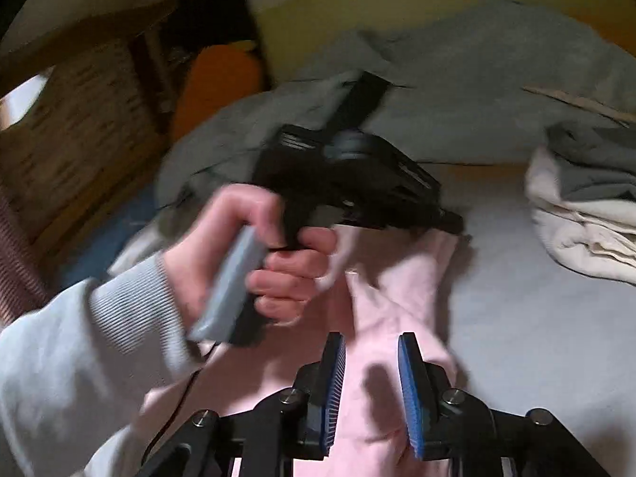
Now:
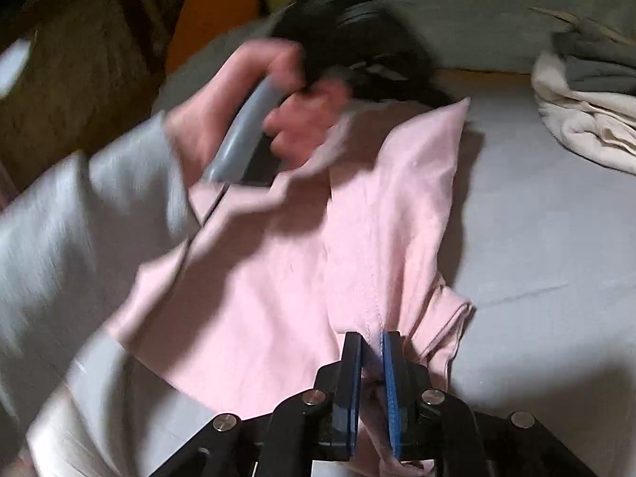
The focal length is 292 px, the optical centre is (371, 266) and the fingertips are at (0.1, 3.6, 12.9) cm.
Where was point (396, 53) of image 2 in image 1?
[387, 189]
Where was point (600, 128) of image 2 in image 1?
[590, 240]
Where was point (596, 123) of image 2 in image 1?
[585, 234]
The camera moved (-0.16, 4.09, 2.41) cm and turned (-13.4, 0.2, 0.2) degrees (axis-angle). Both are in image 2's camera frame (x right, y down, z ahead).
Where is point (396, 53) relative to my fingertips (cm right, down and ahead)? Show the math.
Match in image 1: (387, 189)
Lens distortion: too large to triangulate
Depth by eye ~ 13.8 cm
Right of the camera ~ 1.5 cm
Down from the camera ~ -12.6 cm
From the fingertips = (right, down, depth) - fingertips = (1.5, -12.6, 13.8) - (0.1, 3.6, 12.9) = (1.4, -16.2, 0.9) cm
Is that point where the fingertips would close? no
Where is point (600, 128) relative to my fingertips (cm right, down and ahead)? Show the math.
Match in image 1: (590, 240)
Lens distortion: too large to triangulate
Depth by eye ~ 15.7 cm
Right of the camera ~ 18.2 cm
Down from the camera ~ -11.0 cm
From the fingertips = (right, down, depth) - fingertips = (18.2, -11.0, 15.7) - (0.1, 3.6, 12.9) = (18.1, -14.6, 2.8) cm
Is that point where the fingertips would close? no
